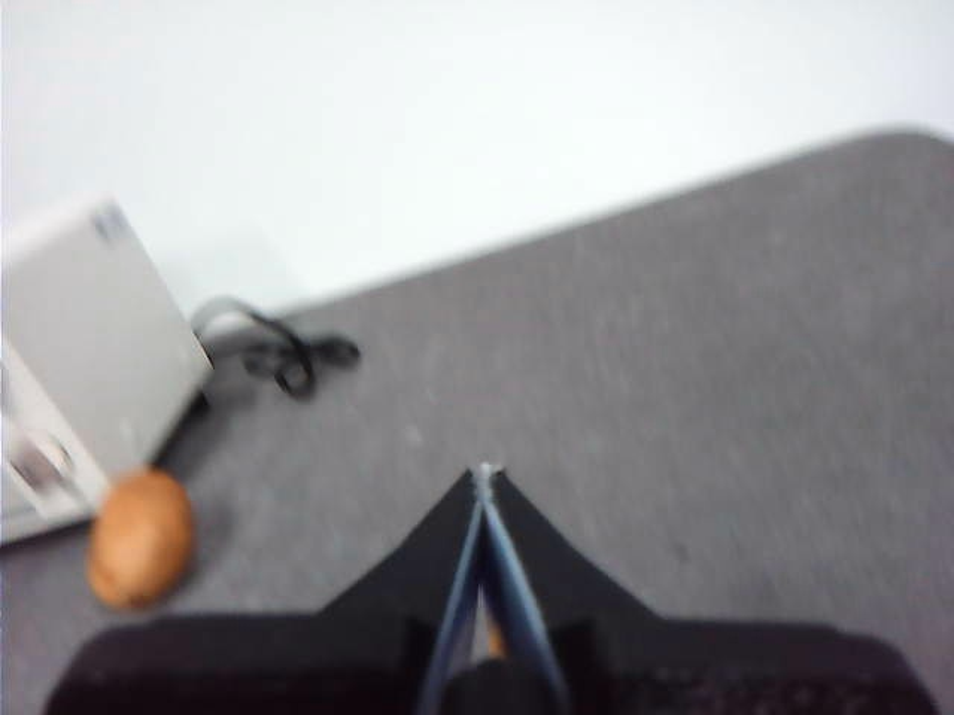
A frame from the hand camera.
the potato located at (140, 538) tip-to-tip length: 0.087 m.
